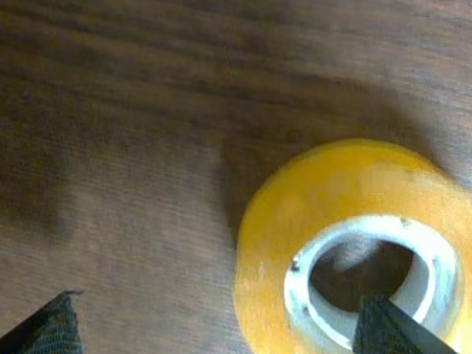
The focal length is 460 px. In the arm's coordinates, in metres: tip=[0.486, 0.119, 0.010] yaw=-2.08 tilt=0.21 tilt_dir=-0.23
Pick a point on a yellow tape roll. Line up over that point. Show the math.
Yellow tape roll: at (454, 239)
Going straight down, the gripper lands at: (226, 277)
Gap right in the picture: about 0.045 m
Gap up in the picture: about 0.020 m
Picture right, in the arm's axes = (cos(yaw), sin(yaw)) = (cos(-2.08), sin(-2.08)) = (-0.487, -0.873)
Picture up, in the arm's axes = (-sin(yaw), cos(yaw)) = (0.873, -0.487)
Move = gap right * picture right + gap up * picture up = 0.045 * (-0.487, -0.873) + 0.020 * (0.873, -0.487) = (-0.004, -0.049) m
New position = tip + move = (0.486, 0.119) + (-0.004, -0.049) = (0.482, 0.070) m
Distance to move = sqrt((-0.004)^2 + (-0.049)^2) = 0.049 m
Lined up to begin with (within 0.02 m)? 0.049 >= 0.02, so no
